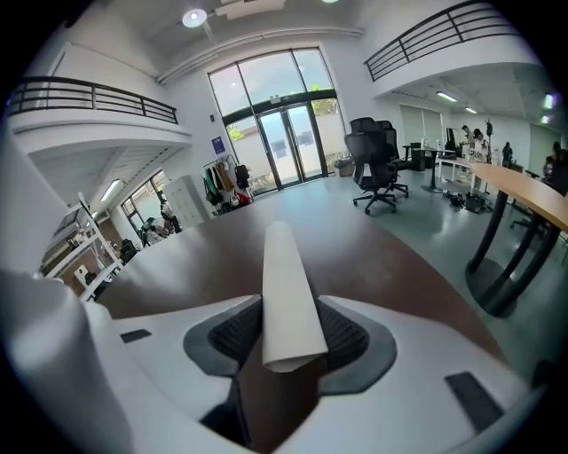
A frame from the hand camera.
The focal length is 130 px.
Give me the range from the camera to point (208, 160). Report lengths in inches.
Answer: I'd say 127.9 in.
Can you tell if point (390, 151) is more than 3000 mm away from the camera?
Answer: No
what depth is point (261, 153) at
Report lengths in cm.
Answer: Maybe 364.4 cm.
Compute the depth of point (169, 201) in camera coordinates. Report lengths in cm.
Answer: I'd say 318.2 cm.
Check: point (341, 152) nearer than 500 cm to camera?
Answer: Yes
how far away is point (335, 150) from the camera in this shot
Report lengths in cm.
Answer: Around 372.6 cm.
